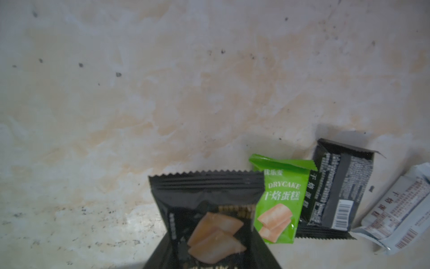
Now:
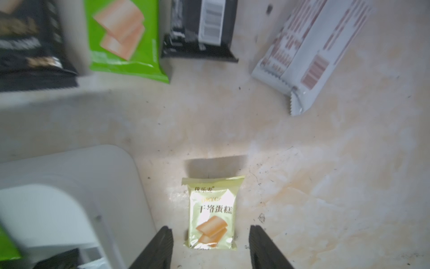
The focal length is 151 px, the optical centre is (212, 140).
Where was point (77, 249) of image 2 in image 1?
out of view
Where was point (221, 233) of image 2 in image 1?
out of view
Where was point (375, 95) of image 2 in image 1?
out of view
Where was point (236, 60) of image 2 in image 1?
[352, 238]
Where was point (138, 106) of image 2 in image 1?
hidden
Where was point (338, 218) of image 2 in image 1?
out of view
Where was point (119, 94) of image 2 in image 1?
hidden
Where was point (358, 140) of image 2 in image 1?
out of view
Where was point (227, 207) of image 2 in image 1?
out of view
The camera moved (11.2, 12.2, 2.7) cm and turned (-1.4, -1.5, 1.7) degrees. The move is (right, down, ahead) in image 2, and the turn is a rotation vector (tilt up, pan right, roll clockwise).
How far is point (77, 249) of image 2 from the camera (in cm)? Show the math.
Match in image 1: out of view, so can't triangulate
Depth ≈ 14.7 cm
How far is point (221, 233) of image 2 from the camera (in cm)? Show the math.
Match in image 1: out of view, so can't triangulate
Depth ≈ 14.0 cm
